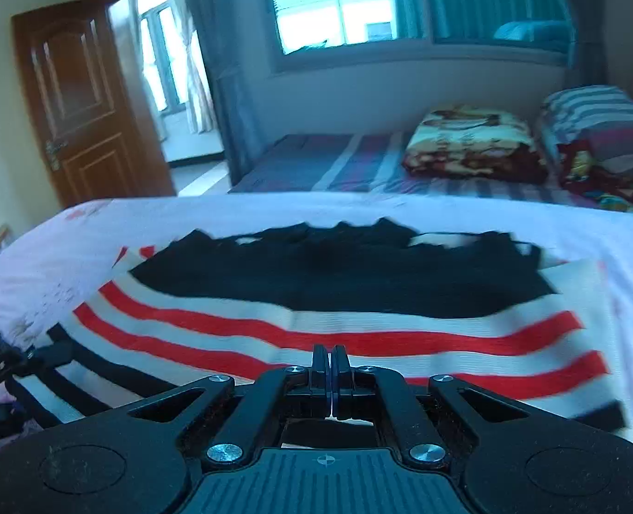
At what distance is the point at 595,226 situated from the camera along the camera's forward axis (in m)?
0.283

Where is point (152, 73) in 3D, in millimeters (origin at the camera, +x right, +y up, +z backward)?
(-1776, 2001, -3022)

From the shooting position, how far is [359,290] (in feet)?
0.851

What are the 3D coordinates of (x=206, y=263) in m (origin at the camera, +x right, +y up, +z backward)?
(-0.111, -0.006, -0.335)

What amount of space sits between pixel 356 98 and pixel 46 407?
1.723 m

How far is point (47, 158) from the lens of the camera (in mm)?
1507

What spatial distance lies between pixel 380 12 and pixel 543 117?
97.7 cm

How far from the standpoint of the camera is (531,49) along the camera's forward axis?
1188mm

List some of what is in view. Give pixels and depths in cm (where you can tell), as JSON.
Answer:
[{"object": "bed", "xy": [627, 274]}, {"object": "striped sweater", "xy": [336, 315], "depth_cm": 23.9}, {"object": "wooden door", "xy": [81, 99], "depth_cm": 160.1}]

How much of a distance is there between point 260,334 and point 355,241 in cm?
13.5

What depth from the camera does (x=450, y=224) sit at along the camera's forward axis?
0.327 metres

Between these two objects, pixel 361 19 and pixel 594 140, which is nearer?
pixel 594 140

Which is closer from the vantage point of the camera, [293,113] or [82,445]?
[82,445]

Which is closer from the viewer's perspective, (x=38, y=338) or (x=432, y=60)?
(x=38, y=338)

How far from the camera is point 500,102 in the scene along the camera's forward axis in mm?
1354

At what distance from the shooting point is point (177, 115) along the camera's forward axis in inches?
126.32

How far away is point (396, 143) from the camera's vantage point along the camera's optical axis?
4.797 feet

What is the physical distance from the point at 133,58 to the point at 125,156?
2.463 feet
